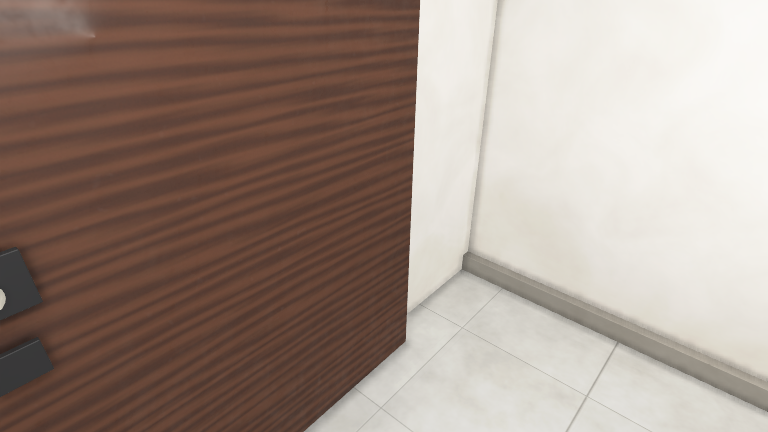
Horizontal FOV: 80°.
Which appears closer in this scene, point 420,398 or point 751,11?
point 751,11

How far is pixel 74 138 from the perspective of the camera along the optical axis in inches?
32.68

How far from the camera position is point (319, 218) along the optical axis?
140.3 centimetres

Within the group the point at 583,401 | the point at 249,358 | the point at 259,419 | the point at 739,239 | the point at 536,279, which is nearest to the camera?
the point at 249,358

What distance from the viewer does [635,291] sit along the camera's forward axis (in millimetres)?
2051

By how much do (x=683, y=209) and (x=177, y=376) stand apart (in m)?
1.865

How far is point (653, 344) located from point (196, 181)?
2009mm

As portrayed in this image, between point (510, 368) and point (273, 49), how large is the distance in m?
1.625

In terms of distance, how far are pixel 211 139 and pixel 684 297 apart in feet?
6.359

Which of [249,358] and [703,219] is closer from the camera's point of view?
[249,358]

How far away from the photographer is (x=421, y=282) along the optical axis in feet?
7.567

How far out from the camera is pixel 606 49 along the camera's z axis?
176.4cm

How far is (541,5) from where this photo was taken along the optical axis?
1859mm

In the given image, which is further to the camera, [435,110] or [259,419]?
[435,110]

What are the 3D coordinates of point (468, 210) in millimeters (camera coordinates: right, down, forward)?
(450, -29, 2443)

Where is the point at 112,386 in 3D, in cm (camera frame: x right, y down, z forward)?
(-62.5, 39.2, 105.6)

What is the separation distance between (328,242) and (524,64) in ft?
3.949

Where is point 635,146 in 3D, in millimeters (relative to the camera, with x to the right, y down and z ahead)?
(1000, -276, 1826)

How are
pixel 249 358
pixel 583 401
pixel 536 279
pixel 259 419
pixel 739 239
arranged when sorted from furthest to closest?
pixel 536 279, pixel 583 401, pixel 739 239, pixel 259 419, pixel 249 358

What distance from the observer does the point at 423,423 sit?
1771 mm

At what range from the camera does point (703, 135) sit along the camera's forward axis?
1.662 m

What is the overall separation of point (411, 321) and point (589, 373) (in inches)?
32.20

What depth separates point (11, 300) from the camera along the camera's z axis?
2.697 feet
